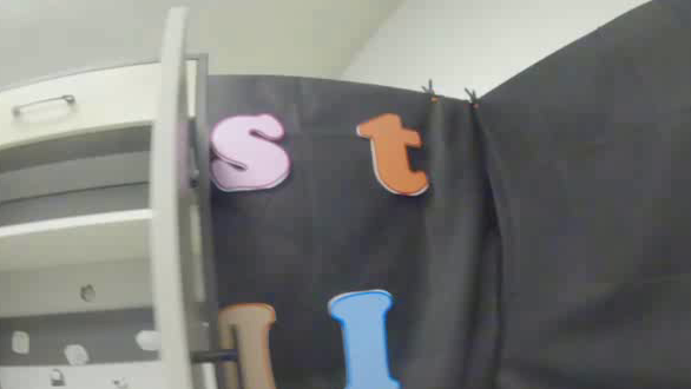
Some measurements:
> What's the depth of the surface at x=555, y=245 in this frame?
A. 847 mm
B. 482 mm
A
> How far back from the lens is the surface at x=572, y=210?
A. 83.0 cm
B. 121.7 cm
A
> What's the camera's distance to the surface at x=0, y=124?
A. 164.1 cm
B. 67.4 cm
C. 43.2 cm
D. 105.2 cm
C
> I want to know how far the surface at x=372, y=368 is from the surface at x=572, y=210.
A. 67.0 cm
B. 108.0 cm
A
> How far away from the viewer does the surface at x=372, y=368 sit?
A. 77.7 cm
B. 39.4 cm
A
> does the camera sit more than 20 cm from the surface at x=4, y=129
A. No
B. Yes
B
